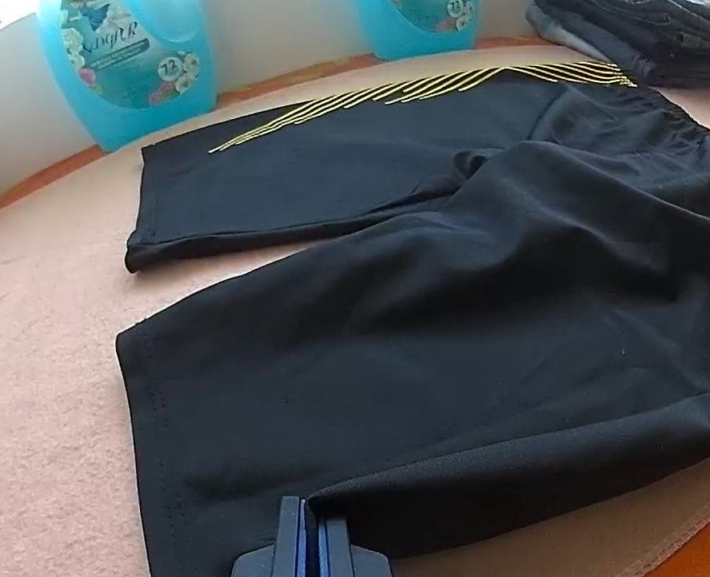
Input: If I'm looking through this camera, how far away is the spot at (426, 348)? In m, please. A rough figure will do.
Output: approx. 0.18 m
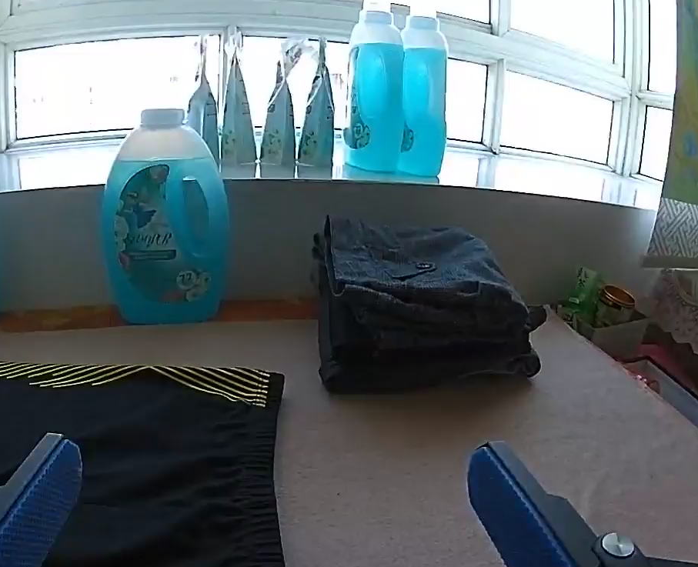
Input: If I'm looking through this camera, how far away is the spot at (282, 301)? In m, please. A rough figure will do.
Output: approx. 0.67 m
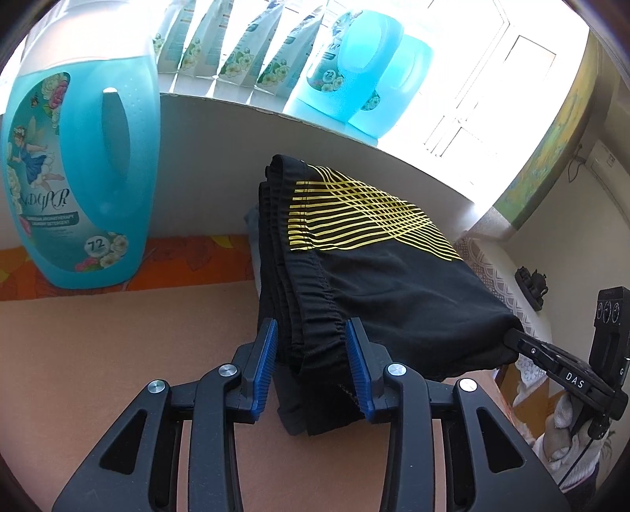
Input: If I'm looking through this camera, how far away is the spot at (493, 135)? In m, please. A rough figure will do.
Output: approx. 1.04 m
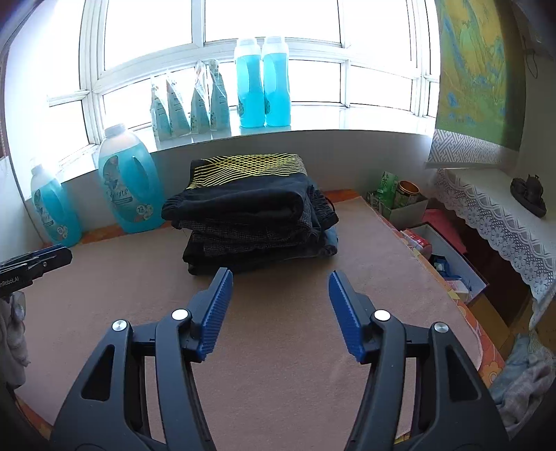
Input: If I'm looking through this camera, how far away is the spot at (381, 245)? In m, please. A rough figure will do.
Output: approx. 0.40 m
